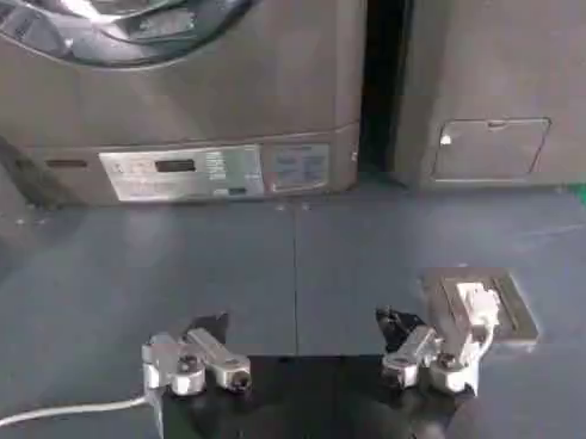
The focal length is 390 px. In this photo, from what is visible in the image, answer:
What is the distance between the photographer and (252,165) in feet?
1.74

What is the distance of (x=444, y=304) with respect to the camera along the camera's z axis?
1.363ft

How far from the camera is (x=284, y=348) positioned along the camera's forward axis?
0.39m

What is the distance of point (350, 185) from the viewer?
563 mm

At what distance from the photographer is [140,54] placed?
1.429 feet

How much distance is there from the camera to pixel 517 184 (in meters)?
0.54

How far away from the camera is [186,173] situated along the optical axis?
541 millimetres

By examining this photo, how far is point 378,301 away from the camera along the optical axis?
1.393ft
